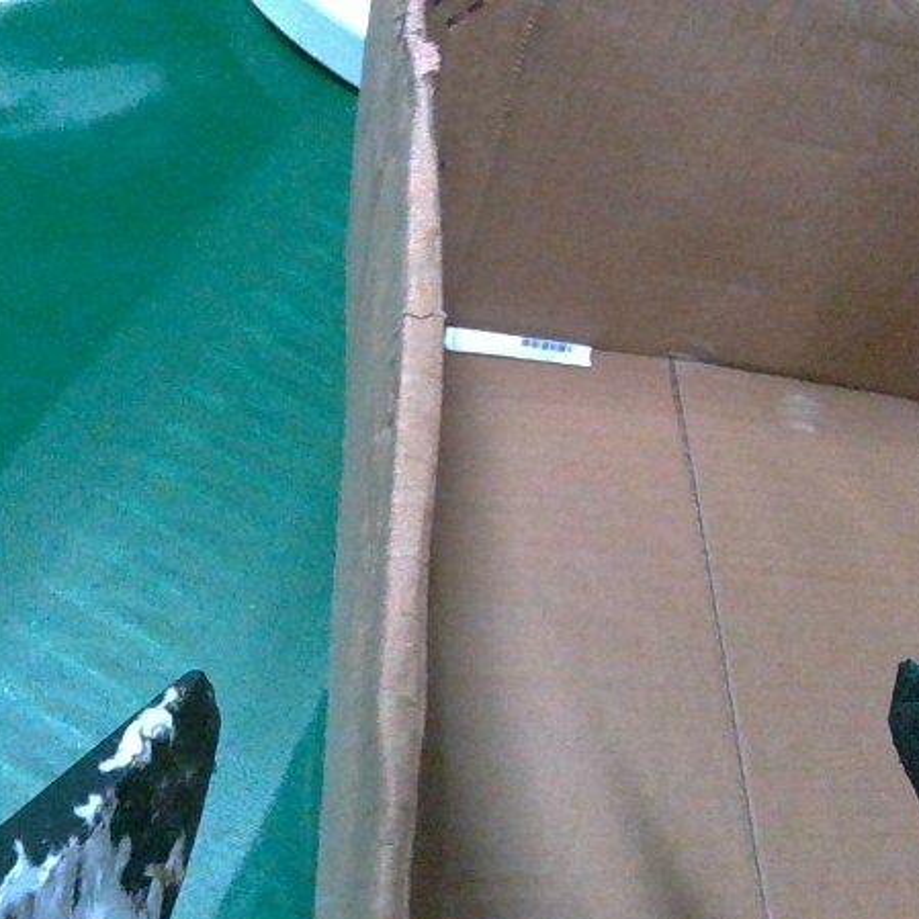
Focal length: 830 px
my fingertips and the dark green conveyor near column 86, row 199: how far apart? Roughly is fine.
about 15 in

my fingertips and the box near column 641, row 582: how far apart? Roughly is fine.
about 10 in

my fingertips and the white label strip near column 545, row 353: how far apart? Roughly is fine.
about 12 in

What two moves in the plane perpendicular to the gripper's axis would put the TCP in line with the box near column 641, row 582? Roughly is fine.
2 in right, 5 in down

